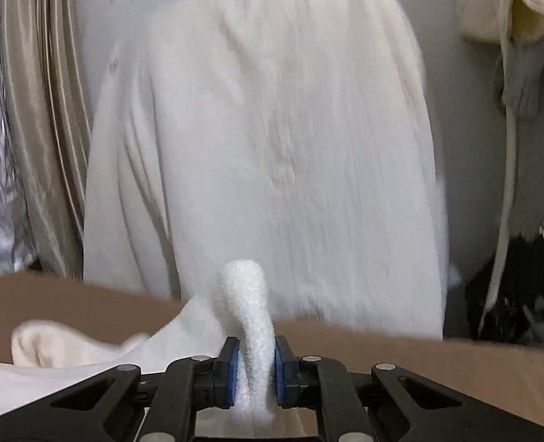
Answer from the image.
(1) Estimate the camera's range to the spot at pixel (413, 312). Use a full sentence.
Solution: The depth of the spot at pixel (413, 312) is 0.500 m.
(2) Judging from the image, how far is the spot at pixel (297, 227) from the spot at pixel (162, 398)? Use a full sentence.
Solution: The spot at pixel (297, 227) and the spot at pixel (162, 398) are 0.499 m apart.
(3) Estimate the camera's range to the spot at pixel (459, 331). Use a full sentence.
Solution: The spot at pixel (459, 331) is at a depth of 0.688 m.
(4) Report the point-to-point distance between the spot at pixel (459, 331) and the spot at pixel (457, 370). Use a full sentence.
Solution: The real-world distance between the spot at pixel (459, 331) and the spot at pixel (457, 370) is approximately 0.503 m.
